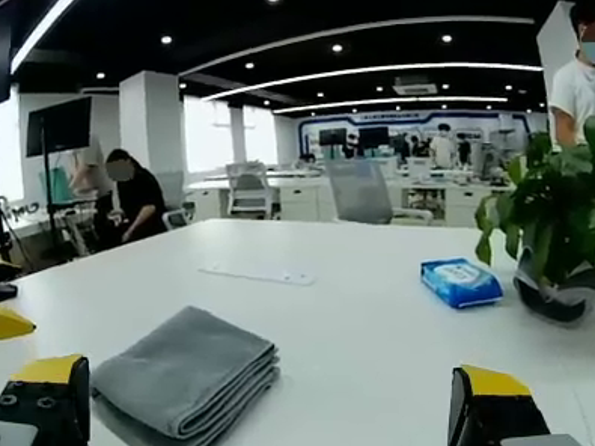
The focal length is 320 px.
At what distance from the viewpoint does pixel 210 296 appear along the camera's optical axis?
0.595m

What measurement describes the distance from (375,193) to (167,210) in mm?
1651

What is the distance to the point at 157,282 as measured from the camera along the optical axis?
663 mm

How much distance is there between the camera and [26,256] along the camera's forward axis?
62.13 inches

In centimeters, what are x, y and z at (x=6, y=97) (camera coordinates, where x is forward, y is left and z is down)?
(57.4, 82.9, -36.8)

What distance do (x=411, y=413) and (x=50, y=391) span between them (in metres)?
0.313

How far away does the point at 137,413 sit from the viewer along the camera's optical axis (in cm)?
23.0

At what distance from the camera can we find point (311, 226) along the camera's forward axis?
119.7 centimetres

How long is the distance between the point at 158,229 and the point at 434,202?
2471mm

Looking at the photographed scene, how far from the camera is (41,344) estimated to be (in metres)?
0.359

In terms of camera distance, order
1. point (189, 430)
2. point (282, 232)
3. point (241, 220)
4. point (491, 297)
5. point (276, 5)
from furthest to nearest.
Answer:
point (276, 5), point (241, 220), point (282, 232), point (491, 297), point (189, 430)

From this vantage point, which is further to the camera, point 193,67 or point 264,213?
point 193,67

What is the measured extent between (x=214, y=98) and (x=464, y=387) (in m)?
5.919

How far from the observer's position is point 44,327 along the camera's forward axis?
41.1cm

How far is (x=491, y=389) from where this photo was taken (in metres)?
0.080

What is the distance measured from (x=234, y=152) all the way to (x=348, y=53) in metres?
2.723

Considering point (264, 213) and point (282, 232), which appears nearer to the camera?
point (282, 232)

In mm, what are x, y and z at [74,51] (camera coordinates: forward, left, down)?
(2857, 2762, -2189)

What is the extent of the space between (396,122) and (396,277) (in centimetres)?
560.7

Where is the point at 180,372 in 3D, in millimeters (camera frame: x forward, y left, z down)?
(295, 121, 161)

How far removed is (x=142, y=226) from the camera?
2.218 metres

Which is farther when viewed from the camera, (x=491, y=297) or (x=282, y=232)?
(x=282, y=232)

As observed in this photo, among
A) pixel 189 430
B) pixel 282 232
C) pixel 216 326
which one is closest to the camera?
pixel 189 430
